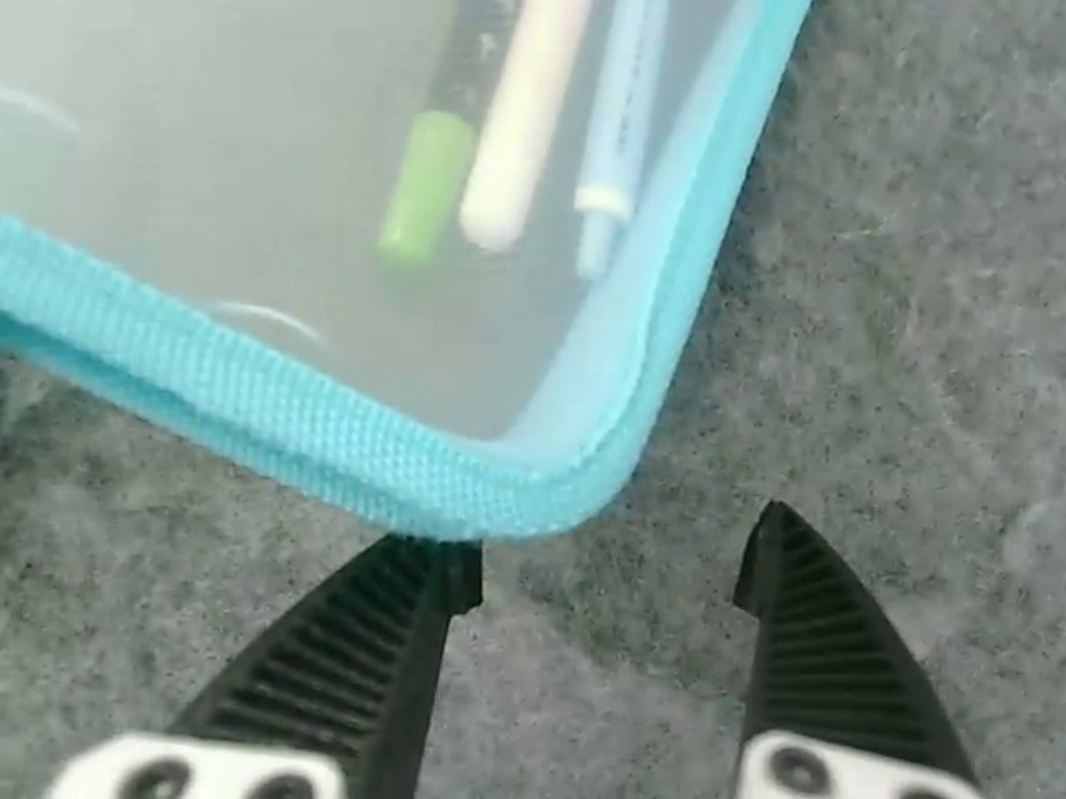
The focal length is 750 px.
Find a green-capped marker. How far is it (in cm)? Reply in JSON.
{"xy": [425, 185], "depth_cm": 16.6}
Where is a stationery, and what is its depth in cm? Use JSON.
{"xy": [518, 117], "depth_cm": 16.8}
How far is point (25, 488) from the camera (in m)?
0.17
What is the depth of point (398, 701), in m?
0.09
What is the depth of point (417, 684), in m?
0.10
